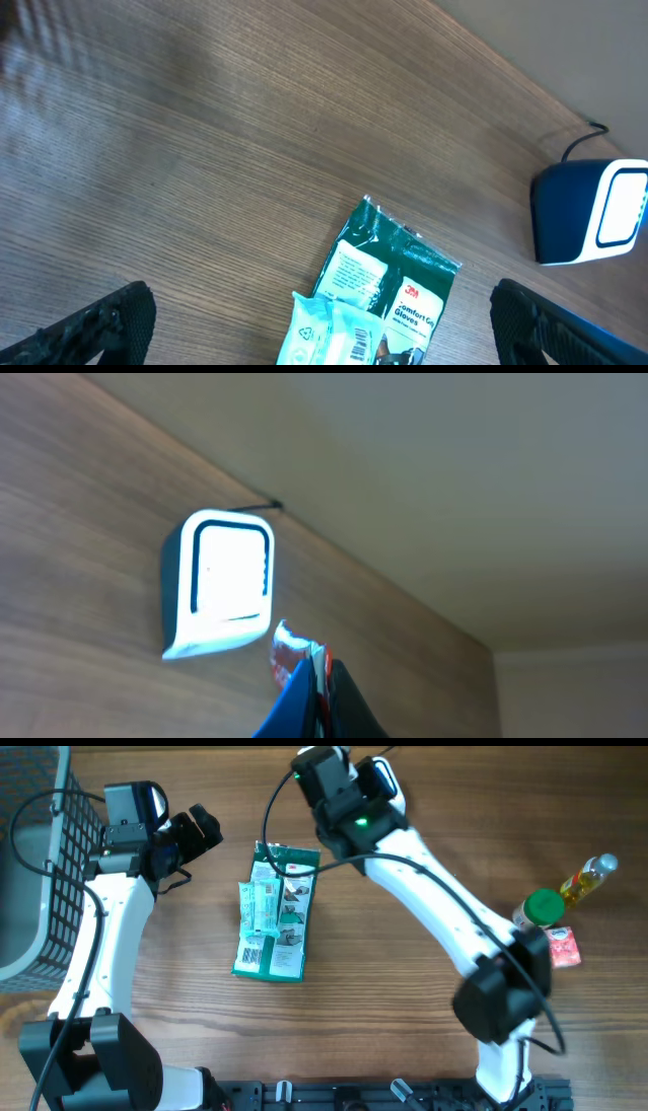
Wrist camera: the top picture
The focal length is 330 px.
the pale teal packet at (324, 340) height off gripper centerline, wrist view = Down by 5.6 in.
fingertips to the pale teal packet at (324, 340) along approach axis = 3.9 in.
